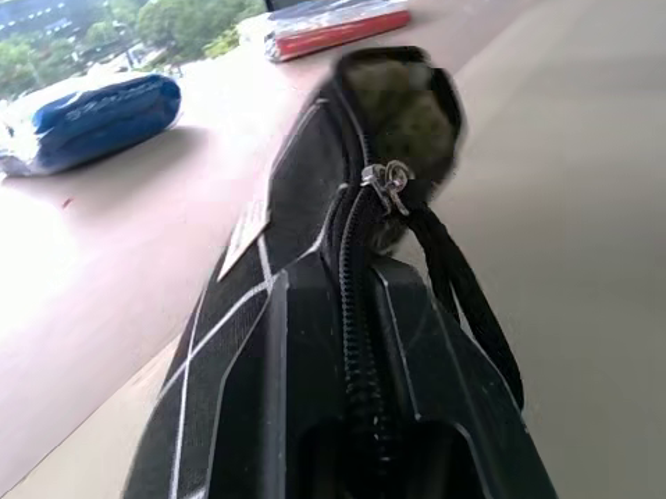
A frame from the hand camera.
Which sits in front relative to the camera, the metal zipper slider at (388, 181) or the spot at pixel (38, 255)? The metal zipper slider at (388, 181).
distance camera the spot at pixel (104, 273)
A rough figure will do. 32 centimeters or so.
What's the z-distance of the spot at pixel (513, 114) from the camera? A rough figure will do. The depth is 34 centimeters.
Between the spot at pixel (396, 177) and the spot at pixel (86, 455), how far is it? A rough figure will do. My estimate is 17 centimeters.
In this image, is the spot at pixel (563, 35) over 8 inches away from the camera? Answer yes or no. yes
